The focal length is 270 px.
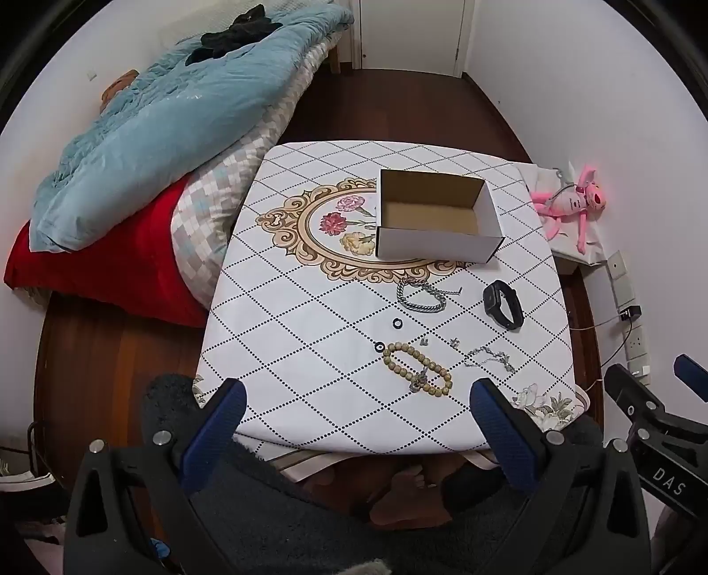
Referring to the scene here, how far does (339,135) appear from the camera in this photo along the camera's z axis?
1.201m

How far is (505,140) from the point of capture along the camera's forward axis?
1.226 metres

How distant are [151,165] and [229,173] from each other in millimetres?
169

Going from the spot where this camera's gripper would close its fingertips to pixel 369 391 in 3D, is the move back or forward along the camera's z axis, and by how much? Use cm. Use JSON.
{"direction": "forward", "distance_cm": 18.8}

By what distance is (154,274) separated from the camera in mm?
451

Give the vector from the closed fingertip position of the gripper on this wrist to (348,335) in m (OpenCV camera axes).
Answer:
(-0.011, 0.010, 0.216)

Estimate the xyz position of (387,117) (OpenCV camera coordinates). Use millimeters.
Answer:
(176, -1036, 1276)

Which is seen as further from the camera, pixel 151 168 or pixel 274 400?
pixel 151 168

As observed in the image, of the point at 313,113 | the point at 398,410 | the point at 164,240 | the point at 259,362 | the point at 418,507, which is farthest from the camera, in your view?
the point at 313,113

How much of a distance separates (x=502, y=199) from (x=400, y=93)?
5.067 feet

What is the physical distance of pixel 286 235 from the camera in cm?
41.3

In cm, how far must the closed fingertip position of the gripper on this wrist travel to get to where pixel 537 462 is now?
9.3

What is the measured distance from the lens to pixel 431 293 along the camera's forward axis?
366 mm

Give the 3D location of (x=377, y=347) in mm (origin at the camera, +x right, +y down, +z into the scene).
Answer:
(26, 60, 340)

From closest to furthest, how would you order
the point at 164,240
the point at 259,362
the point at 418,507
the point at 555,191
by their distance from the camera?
the point at 259,362 < the point at 164,240 < the point at 418,507 < the point at 555,191

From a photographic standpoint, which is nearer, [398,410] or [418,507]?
[398,410]

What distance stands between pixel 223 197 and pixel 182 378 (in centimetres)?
33.9

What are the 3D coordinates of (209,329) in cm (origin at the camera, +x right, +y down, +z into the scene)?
(-21.4, 4.2, 35.0)

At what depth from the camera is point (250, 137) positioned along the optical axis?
1.712 feet

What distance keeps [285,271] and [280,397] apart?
0.179 meters

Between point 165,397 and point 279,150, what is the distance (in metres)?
0.520

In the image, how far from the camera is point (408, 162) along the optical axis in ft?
1.569

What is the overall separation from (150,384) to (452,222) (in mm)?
549

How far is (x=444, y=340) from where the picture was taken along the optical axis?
0.341 m

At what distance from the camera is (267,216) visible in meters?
0.430

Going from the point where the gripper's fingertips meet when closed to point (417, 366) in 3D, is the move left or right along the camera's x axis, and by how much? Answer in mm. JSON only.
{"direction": "right", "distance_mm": 77}

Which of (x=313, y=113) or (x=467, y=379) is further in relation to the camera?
(x=313, y=113)
